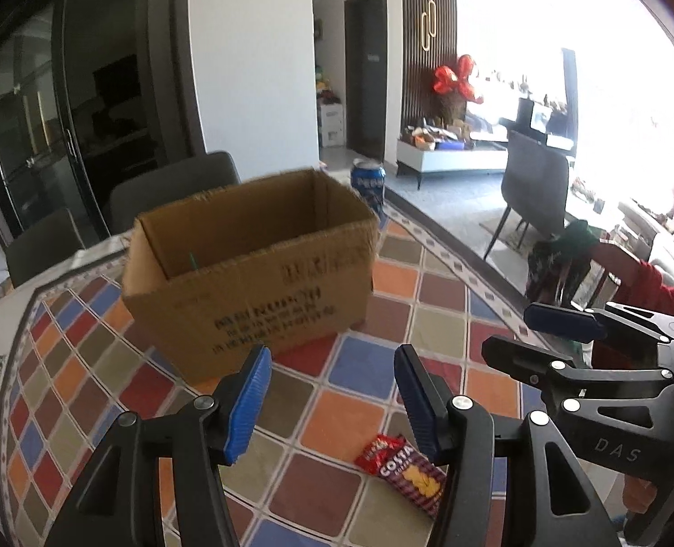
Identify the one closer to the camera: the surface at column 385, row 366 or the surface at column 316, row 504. the surface at column 316, row 504
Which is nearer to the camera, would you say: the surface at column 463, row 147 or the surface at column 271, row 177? the surface at column 271, row 177
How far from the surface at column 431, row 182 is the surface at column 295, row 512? around 275.3cm
